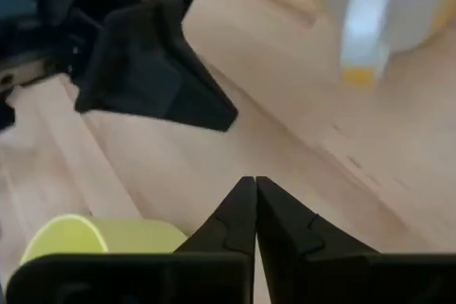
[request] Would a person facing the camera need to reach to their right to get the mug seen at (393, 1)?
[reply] No
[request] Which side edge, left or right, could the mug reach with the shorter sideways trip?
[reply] Right
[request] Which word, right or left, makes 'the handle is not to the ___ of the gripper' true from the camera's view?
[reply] Left
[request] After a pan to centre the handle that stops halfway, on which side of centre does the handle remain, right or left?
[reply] Right
